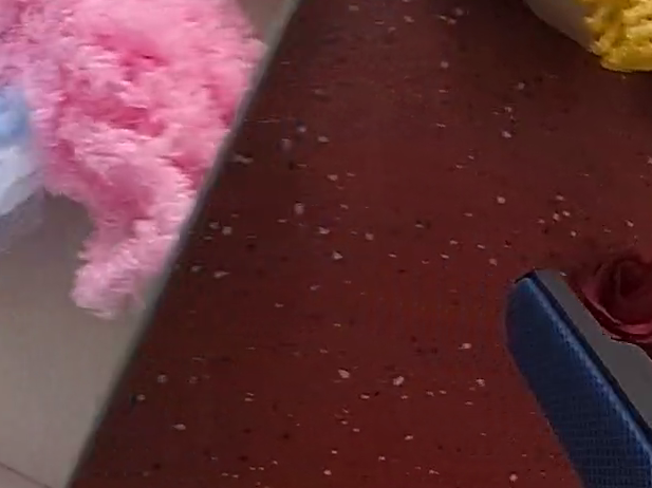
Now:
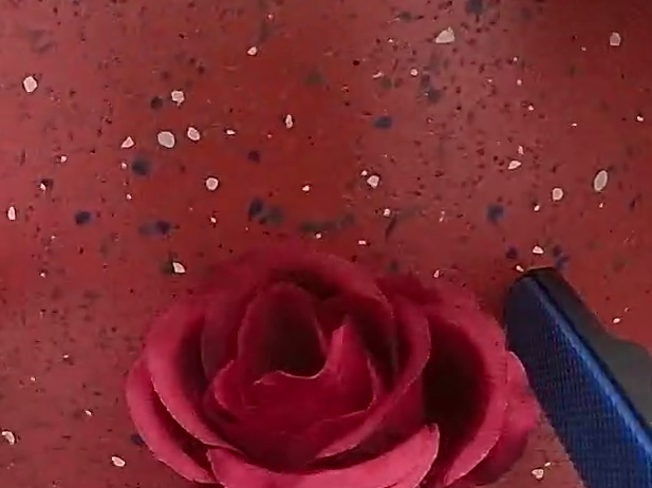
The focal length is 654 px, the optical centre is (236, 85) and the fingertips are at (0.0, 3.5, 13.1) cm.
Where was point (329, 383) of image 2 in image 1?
[646, 294]
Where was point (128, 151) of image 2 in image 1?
[544, 224]
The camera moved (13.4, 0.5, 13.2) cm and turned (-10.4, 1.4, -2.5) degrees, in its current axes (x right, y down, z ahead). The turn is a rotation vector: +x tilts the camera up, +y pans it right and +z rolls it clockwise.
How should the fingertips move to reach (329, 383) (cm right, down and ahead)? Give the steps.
Match in image 1: (646, 294)
Lens distortion: too large to triangulate
Depth ~ 8.6 cm
Right of the camera ~ 1.3 cm
Down from the camera ~ 4.3 cm
Offset = (right, down, depth) - fingertips = (1.3, 4.3, 8.6) - (0.0, 3.5, 13.1) = (1.3, 0.8, -4.5) cm
Between the fingers? maybe
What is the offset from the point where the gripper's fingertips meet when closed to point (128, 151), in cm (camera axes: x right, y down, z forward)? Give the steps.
Match in image 1: (544, 224)
Lens distortion: too large to triangulate
Depth ~ 11.4 cm
Right of the camera = (x - centre x) * depth / focal length = (128 - 236) * 11.4 / 654 = -1.9 cm
Down from the camera = (y - centre y) * depth / focal length = (151 - 85) * 11.4 / 654 = 1.2 cm
Offset = (right, down, depth) - fingertips = (-1.9, 1.2, 11.4) - (0.0, 3.5, 13.1) = (-1.9, -2.3, -1.7) cm
Between the fingers? no
